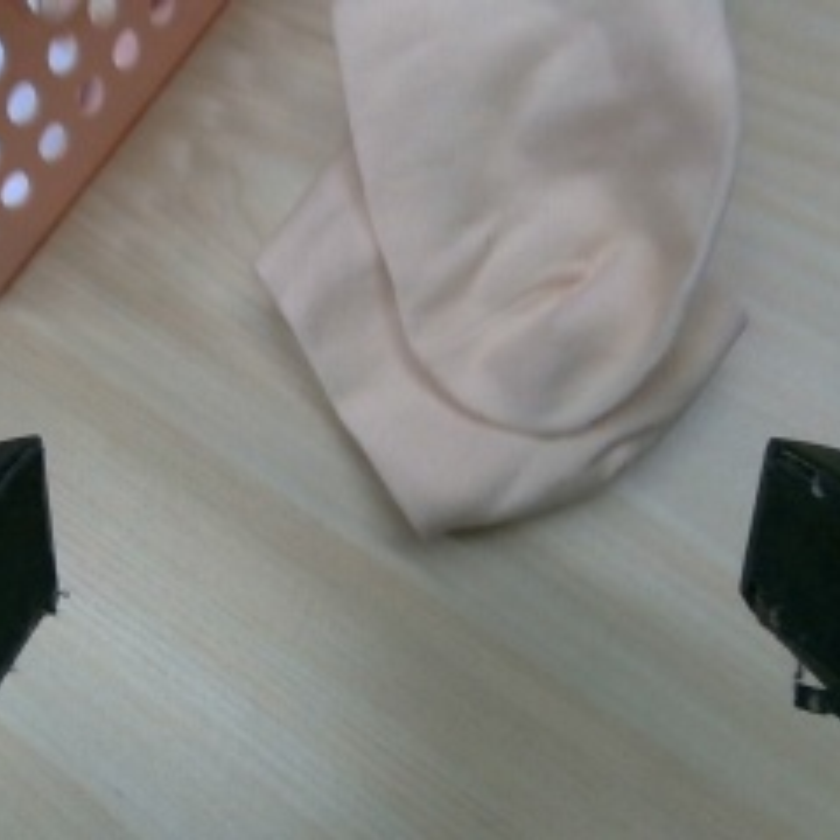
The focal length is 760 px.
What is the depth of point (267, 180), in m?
0.202
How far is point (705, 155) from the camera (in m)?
0.188
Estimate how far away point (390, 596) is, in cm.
17.4
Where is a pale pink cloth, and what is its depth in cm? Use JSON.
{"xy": [481, 267], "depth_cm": 18.8}
